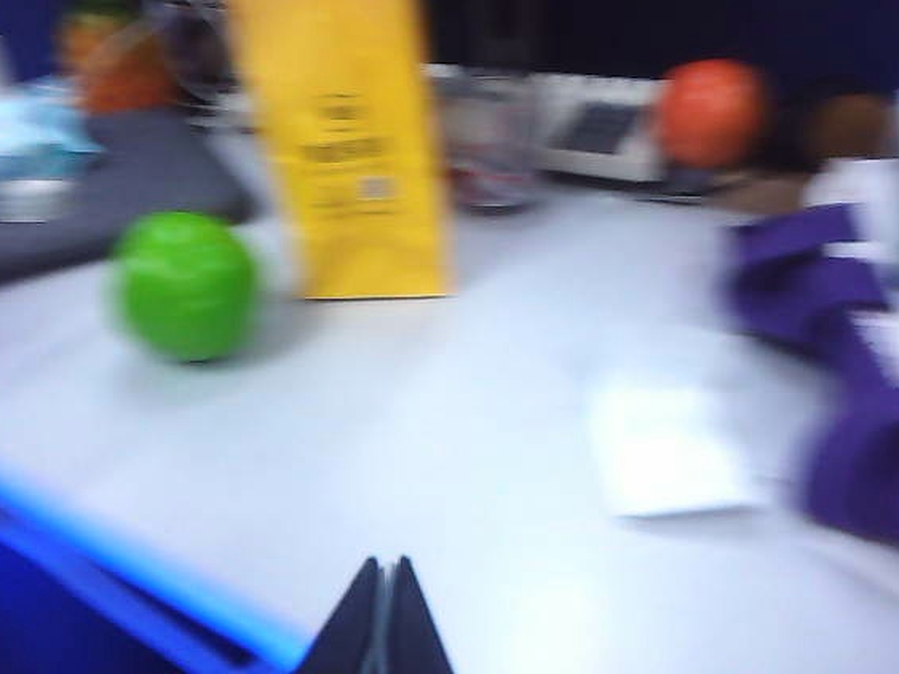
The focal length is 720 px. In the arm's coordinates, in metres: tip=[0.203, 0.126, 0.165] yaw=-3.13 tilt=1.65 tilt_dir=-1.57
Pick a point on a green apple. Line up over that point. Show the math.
Green apple: at (187, 275)
Going straight down, the gripper lands: below the image
Error right in the image ~ -0.134 m
Error up in the image ~ 0.263 m
Image right, in the arm's axes = (cos(yaw), sin(yaw)) = (cos(-3.13), sin(-3.13)) = (-1.000, -0.012)
Image up, in the arm's axes = (-sin(yaw), cos(yaw)) = (0.012, -1.000)
Move = error right * image right + error up * image up = -0.134 * (-1.000, -0.012) + 0.263 * (0.012, -1.000) = (0.137, -0.261) m
Goal = tip + move = (0.203, 0.126) + (0.137, -0.261) = (0.340, -0.135) m
Distance to move = sqrt(0.137**2 + (-0.261)**2) = 0.295 m
Lined up before the move (within 0.02 m)? 0.295 >= 0.02, so no
